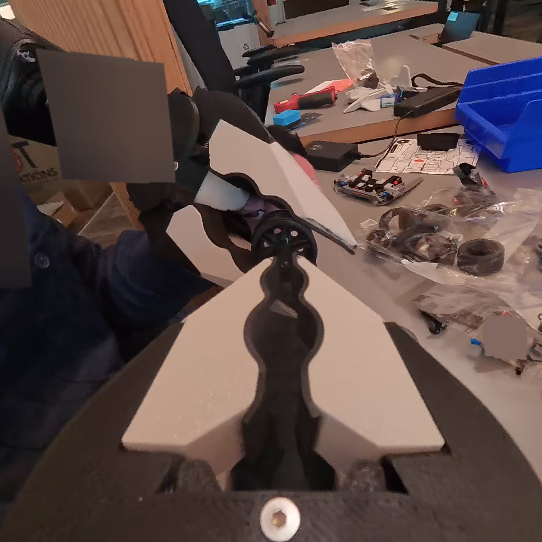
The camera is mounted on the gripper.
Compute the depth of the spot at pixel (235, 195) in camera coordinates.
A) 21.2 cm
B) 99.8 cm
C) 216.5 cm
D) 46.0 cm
A) 21.2 cm
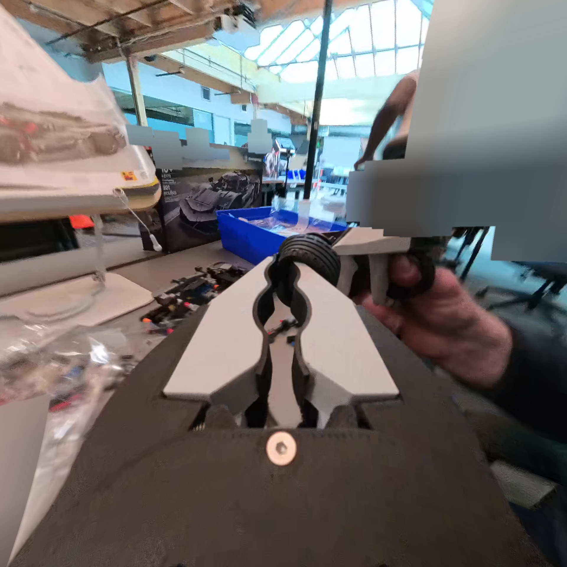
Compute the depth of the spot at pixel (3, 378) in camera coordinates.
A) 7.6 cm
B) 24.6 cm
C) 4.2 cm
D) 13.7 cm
B) 24.6 cm
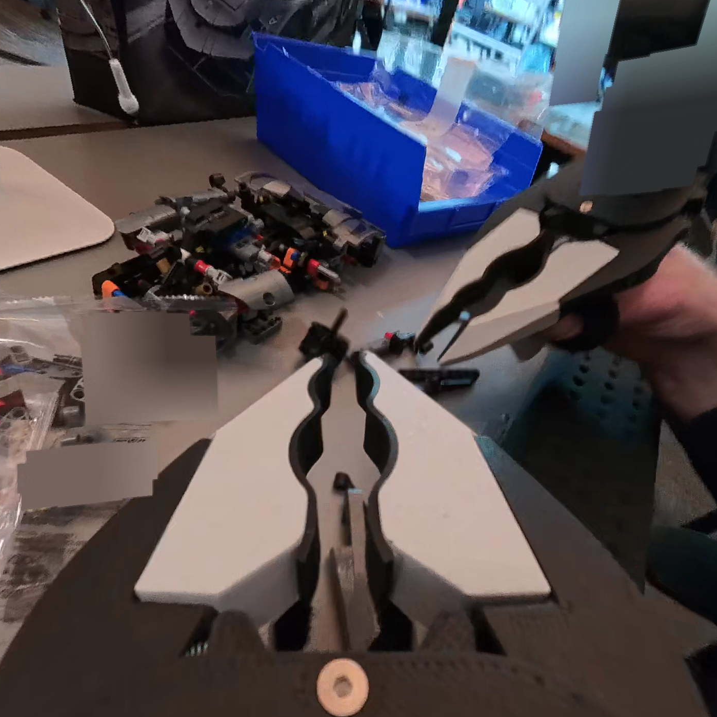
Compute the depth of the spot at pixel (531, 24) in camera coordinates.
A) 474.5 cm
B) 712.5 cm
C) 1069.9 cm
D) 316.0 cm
A) 474.5 cm
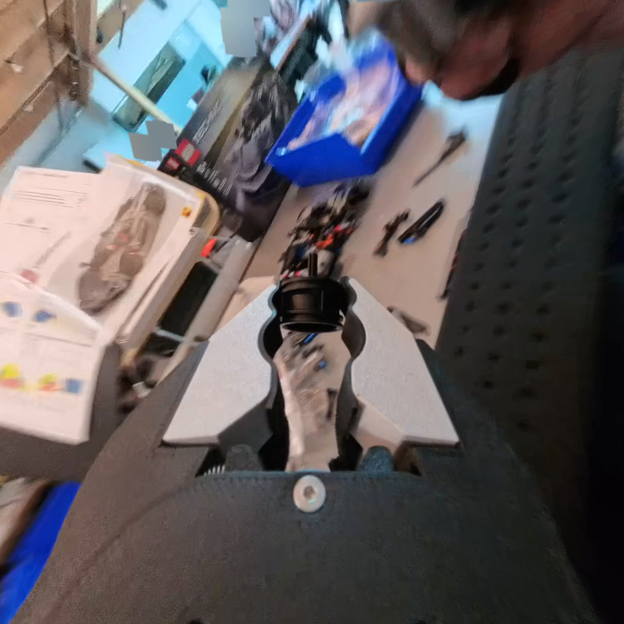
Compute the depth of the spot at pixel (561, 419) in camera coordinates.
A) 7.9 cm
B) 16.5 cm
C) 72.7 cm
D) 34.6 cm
B) 16.5 cm
